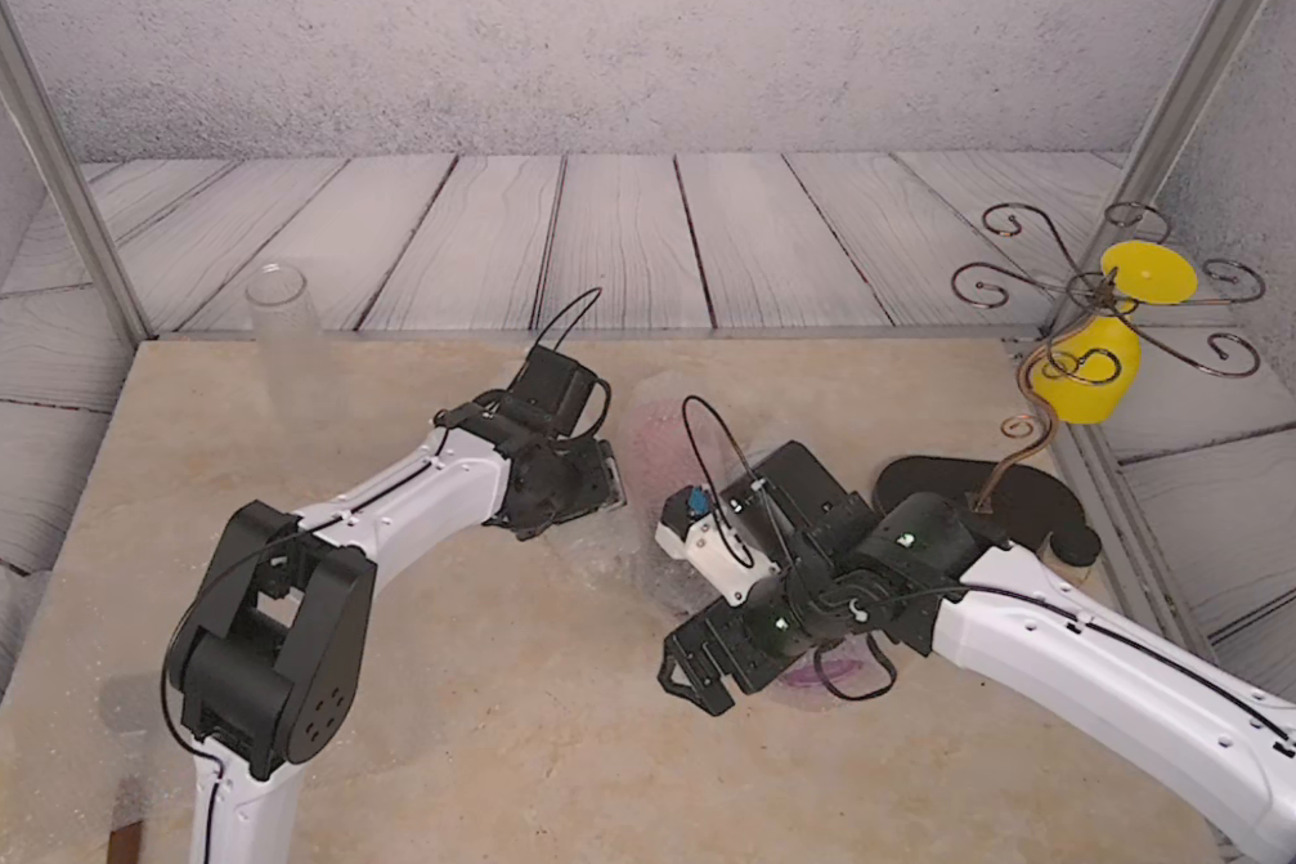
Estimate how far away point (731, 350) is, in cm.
123.7
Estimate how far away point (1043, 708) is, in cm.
51.5
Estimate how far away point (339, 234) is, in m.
1.162
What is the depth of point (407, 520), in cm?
60.8
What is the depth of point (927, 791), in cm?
86.9
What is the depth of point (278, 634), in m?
0.565
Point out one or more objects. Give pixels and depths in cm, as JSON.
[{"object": "clear glass vase", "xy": [287, 328], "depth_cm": 102.4}, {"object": "black wire glass stand", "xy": [1090, 322], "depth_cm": 84.2}, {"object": "yellow plastic wine glass", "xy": [1084, 379], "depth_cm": 74.7}]
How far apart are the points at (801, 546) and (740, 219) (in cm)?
63.3
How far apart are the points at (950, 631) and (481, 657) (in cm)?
53.0
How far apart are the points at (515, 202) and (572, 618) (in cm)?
48.0
